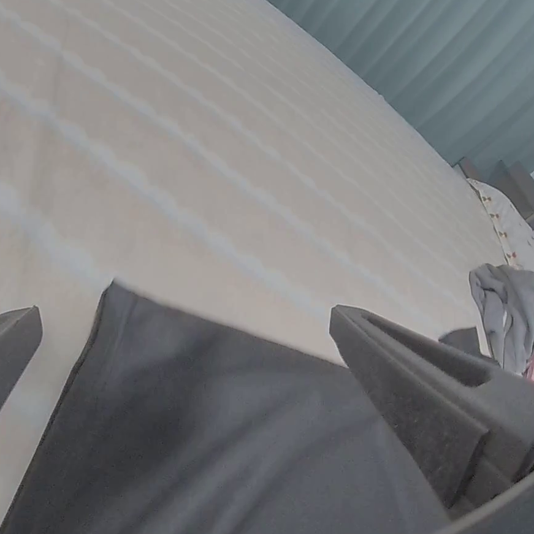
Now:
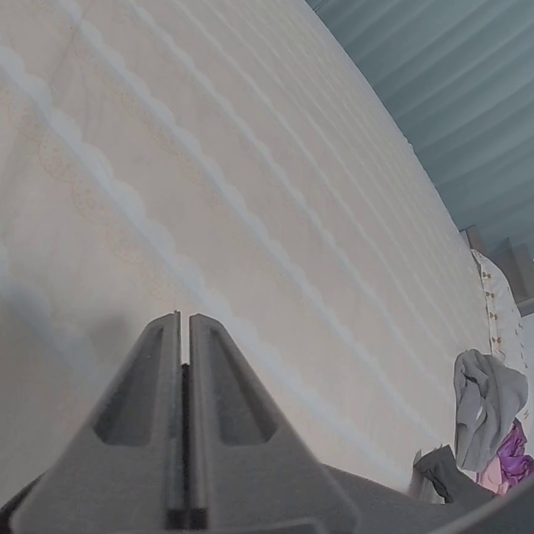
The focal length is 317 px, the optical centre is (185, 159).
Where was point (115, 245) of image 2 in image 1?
[130, 206]
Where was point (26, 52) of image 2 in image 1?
[27, 83]
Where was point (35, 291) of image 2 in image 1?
[79, 246]
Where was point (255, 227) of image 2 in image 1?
[239, 180]
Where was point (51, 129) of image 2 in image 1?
[62, 134]
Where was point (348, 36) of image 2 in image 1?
[301, 9]
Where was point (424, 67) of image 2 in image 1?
[379, 20]
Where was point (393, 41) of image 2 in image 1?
[344, 3]
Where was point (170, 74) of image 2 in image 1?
[142, 77]
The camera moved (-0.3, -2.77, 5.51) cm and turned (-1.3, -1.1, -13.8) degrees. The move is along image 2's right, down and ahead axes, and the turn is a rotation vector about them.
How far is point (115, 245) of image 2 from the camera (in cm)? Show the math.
Match in image 1: (130, 206)
Lens distortion: small
With the camera's turn undone = (130, 206) rotated by (1.3, 1.1, 13.8) degrees = (128, 185)
Shift in y = 185 − 245 = -60 px
Pixels from centre = 185 − 159 = 26 px
Depth = (focal length × move down − pixels from centre × move ahead) ÷ shift = (317 × (-2.77) − 26 × 5.51) ÷ (-60) = (-878.09 − 143.26) ÷ (-60) = -1021.35 ÷ (-60) = 17.0 cm
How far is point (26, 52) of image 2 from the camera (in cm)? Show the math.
Match in image 1: (27, 83)
Lens distortion: too large to triangulate
Estimated depth ≈ 18.5 cm
